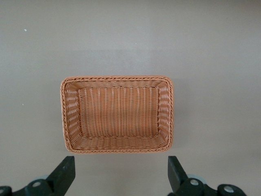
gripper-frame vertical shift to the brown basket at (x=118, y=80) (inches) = up by 3.6
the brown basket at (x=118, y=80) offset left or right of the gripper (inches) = left by 1.2
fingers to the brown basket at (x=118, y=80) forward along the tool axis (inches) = 12.6
